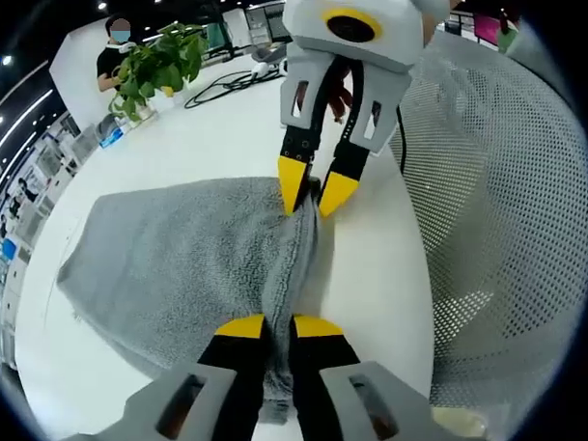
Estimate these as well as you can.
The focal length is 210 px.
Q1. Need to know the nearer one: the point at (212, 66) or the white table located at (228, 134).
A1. the white table located at (228, 134)

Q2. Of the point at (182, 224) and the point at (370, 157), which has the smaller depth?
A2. the point at (182, 224)

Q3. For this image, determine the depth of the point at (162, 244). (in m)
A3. 0.159 meters

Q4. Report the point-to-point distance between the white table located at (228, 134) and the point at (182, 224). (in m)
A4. 0.178 meters

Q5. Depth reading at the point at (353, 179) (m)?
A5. 0.136 meters

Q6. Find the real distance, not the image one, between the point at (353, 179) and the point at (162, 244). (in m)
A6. 0.171 meters

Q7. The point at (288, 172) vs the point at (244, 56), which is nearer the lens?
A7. the point at (288, 172)

